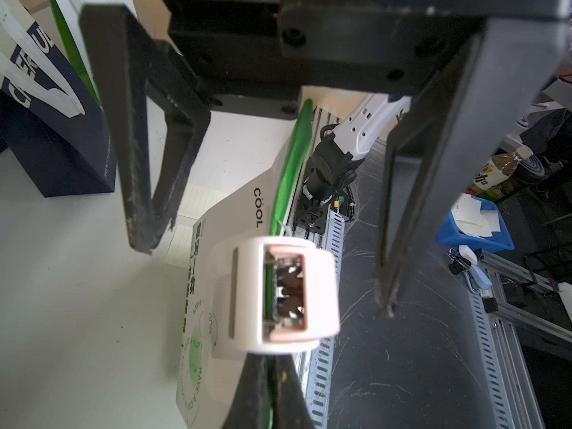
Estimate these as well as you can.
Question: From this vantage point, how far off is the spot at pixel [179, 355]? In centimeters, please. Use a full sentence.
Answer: The spot at pixel [179, 355] sits 32.2 cm from the camera.

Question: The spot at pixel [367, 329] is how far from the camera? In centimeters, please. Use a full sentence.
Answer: The camera is separated from the spot at pixel [367, 329] by 44.5 cm.

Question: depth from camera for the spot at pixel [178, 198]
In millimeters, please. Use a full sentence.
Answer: From the lens, the spot at pixel [178, 198] is about 117 mm away.

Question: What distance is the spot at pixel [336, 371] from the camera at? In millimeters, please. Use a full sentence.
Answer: Relative to the camera, the spot at pixel [336, 371] sits at a depth of 390 mm.

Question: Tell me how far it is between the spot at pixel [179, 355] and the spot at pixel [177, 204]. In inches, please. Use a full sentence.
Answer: A string stretched from the spot at pixel [179, 355] to the spot at pixel [177, 204] would measure 11.5 in.

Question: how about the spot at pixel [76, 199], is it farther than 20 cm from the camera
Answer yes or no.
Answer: Yes.

